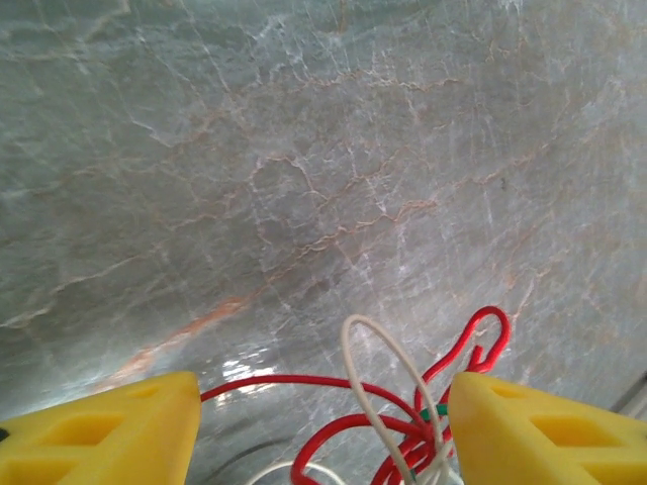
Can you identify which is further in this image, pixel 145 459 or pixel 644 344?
pixel 644 344

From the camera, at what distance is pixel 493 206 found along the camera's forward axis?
231 mm

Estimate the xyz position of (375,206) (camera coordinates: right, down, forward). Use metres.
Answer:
(0.025, -0.016, 0.173)

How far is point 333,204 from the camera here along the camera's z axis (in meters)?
0.159

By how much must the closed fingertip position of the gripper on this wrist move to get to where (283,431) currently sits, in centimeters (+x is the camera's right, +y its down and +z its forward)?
(-1.5, 3.9, 6.1)

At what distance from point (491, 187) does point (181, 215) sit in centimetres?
17.9

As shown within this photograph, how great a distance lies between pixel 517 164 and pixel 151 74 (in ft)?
0.703

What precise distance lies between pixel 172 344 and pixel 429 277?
128 millimetres

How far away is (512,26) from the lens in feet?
0.743

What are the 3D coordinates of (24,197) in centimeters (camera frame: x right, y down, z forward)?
(-7.4, -1.1, 9.8)

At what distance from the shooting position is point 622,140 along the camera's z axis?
354 mm

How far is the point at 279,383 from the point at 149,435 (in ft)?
0.279

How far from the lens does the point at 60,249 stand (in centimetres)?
10.4

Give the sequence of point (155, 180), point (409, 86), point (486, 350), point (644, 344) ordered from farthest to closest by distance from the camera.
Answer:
point (644, 344) → point (486, 350) → point (409, 86) → point (155, 180)

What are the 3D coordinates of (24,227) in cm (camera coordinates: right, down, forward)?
(-7.4, -0.4, 9.9)

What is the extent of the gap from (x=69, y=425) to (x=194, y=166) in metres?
0.078

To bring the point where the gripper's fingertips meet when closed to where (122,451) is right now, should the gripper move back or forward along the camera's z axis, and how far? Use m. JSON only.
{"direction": "back", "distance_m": 0.033}

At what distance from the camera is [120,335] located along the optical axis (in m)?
0.115

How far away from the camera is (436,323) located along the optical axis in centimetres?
20.8

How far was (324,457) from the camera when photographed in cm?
16.8

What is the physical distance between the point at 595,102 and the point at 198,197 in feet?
1.080

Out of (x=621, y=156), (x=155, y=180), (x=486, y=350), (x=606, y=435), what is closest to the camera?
(x=606, y=435)

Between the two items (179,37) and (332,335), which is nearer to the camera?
(179,37)

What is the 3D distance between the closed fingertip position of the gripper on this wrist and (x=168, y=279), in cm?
6.0

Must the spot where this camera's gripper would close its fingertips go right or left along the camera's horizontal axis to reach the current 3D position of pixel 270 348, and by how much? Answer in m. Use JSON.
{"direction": "left", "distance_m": 0.019}

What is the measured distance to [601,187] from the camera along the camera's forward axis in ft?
1.093
